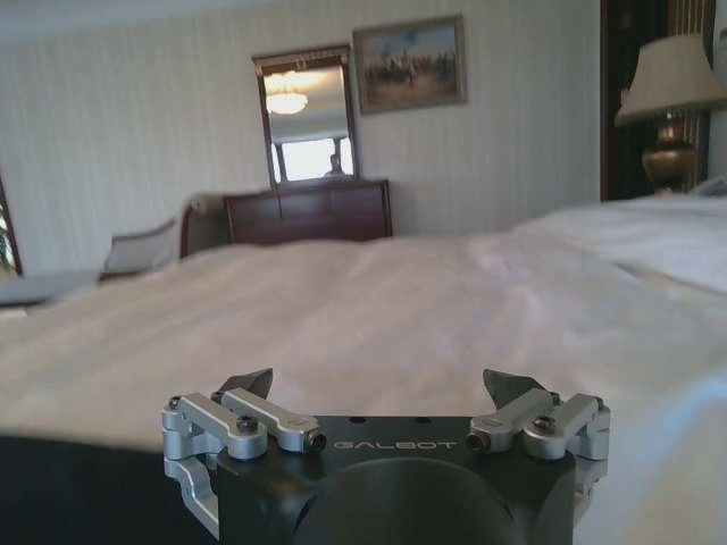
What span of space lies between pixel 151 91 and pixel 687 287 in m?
3.836

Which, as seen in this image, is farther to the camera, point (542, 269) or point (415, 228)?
point (415, 228)

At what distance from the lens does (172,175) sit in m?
3.588

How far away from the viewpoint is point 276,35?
10.903 feet

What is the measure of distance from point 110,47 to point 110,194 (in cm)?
114.4

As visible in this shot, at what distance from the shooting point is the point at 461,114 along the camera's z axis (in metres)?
3.314

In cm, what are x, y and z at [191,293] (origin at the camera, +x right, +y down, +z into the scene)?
(-31.3, 3.1, 82.8)

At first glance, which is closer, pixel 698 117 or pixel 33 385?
pixel 33 385

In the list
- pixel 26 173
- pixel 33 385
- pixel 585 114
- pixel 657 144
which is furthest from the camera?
pixel 26 173

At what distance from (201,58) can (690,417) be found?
3.862m

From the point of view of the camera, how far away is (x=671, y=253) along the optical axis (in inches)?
26.54

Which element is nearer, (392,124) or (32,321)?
(32,321)

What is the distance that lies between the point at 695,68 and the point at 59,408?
2.446 meters

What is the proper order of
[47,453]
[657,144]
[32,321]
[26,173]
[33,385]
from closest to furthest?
[47,453] < [33,385] < [32,321] < [657,144] < [26,173]

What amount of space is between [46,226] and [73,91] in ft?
3.762

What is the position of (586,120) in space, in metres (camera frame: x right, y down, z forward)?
(1.665, -1.145, 3.239)

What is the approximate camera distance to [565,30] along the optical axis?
314.8cm

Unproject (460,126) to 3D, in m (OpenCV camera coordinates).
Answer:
(0.759, -1.129, 3.330)

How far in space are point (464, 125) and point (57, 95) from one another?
3.241 metres

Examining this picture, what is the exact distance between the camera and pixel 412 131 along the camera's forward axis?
336.8 cm

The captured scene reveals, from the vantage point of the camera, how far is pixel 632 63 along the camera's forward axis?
299.5cm

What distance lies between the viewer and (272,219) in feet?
10.163

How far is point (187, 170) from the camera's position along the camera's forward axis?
3.568 metres
